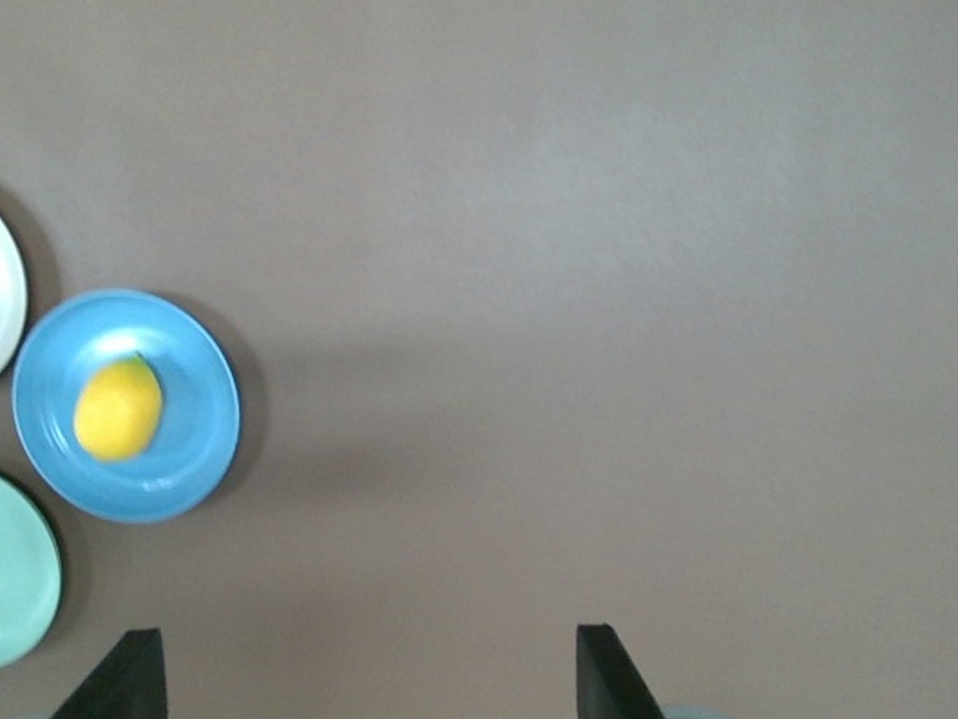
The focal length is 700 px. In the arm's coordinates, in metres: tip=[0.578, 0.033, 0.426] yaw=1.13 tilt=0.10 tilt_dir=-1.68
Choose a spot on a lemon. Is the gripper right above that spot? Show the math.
Lemon: at (118, 404)
Where the gripper would land: (452, 374)
Gap right in the image ≈ -0.259 m
Gap up in the image ≈ -0.015 m
Image right, in the arm's axes = (cos(yaw), sin(yaw)) = (cos(1.13), sin(1.13)) = (0.427, 0.904)
Image up, in the arm's axes = (-sin(yaw), cos(yaw)) = (-0.904, 0.427)
Move = gap right * image right + gap up * image up = -0.259 * (0.427, 0.904) + (-0.015) * (-0.904, 0.427) = (-0.097, -0.241) m
Goal = tip + move = (0.578, 0.033) + (-0.097, -0.241) = (0.481, -0.208) m
Distance to move = sqrt((-0.097)^2 + (-0.241)^2) = 0.260 m
Lined up (within 0.02 m)? 0.260 >= 0.02, so no
